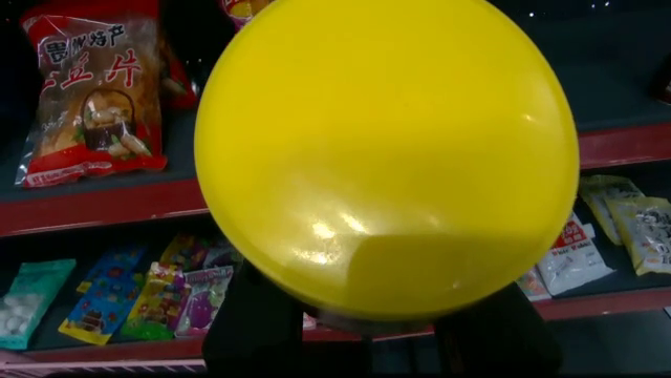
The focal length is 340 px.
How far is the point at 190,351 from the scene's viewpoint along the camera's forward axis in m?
0.67

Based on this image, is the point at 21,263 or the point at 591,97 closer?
the point at 591,97

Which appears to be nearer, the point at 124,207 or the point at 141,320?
the point at 124,207

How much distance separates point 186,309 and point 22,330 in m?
0.39

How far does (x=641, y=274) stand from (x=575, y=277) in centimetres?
13.3

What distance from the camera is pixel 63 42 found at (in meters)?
0.43

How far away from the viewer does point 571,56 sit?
47.1 centimetres

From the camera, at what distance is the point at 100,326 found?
2.332 ft

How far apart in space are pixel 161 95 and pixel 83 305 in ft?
1.77

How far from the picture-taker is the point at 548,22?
1.830 feet

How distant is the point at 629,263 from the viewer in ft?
2.25

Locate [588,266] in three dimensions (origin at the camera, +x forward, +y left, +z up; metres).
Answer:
(0.671, -0.502, -0.133)

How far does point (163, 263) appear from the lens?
77.5cm

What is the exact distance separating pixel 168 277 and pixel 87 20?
1.692 ft

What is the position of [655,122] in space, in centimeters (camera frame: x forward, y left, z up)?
(34.9, -33.1, 7.9)

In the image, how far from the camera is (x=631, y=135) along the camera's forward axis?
351 mm

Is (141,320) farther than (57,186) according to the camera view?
Yes
